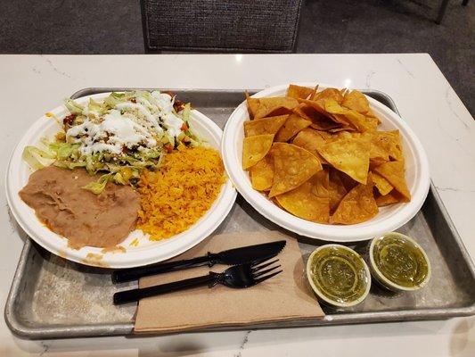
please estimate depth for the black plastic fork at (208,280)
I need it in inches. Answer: About 22.1 inches from the camera.
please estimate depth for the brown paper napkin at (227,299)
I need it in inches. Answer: About 21.9 inches from the camera.
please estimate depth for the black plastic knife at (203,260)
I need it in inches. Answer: About 22.9 inches from the camera.
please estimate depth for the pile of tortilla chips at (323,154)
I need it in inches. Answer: About 24.8 inches from the camera.
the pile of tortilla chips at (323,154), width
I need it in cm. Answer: Around 20.5 centimetres across.
